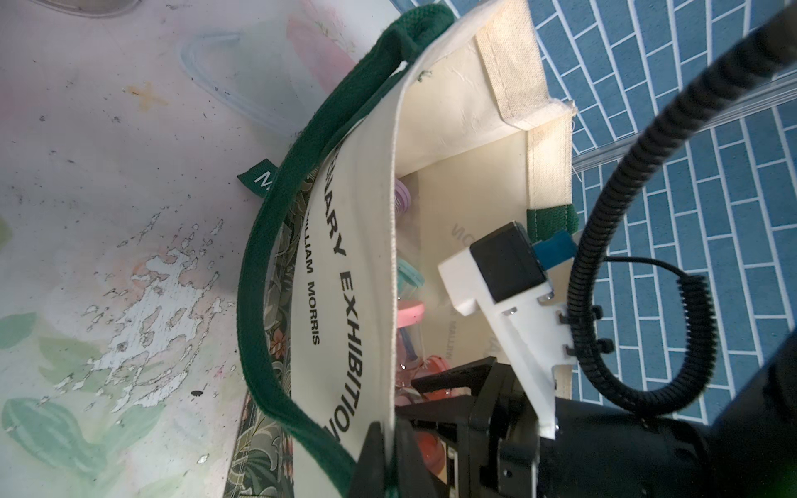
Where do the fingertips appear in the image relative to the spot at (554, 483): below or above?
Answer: In the image, the fingertips are above the spot at (554, 483).
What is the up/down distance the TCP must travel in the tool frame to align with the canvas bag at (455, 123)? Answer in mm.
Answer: I'd say 77 millimetres up.
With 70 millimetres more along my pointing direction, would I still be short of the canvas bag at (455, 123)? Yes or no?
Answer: yes
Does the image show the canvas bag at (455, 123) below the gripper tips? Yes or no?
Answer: No.
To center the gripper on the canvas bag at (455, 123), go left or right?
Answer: Right!
